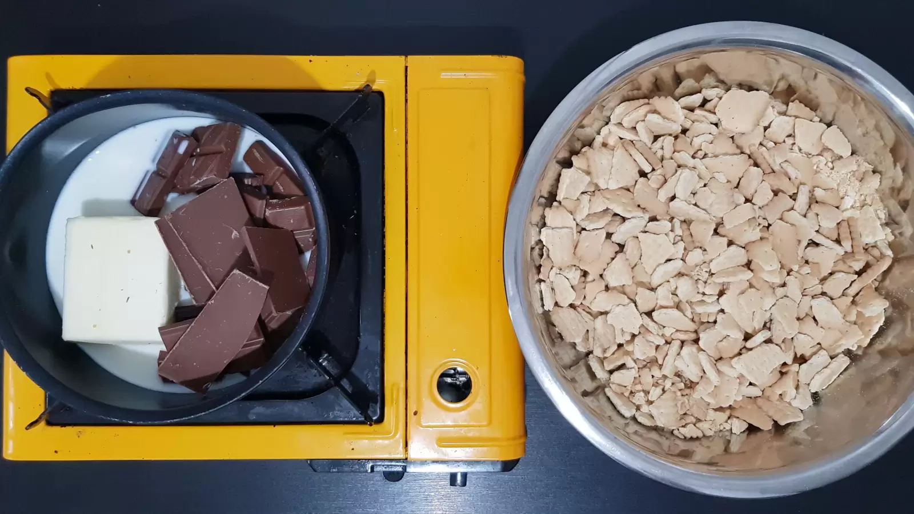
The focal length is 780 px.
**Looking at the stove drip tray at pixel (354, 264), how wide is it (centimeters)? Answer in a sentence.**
The width of the stove drip tray at pixel (354, 264) is 22.2 cm.

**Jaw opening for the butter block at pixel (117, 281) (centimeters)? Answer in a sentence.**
The span of the butter block at pixel (117, 281) from edge to edge is 7.2 cm.

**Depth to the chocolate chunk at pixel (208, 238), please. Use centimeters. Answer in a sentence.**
The distance between the lens and the chocolate chunk at pixel (208, 238) is 48.5 cm.

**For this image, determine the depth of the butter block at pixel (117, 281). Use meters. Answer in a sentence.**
The butter block at pixel (117, 281) appears at a camera distance of 0.492 m.

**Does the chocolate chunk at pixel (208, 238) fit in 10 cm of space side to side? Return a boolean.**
True

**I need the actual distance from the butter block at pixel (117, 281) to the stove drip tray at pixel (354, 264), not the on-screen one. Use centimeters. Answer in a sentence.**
A string stretched from the butter block at pixel (117, 281) to the stove drip tray at pixel (354, 264) would measure 15.0 cm.

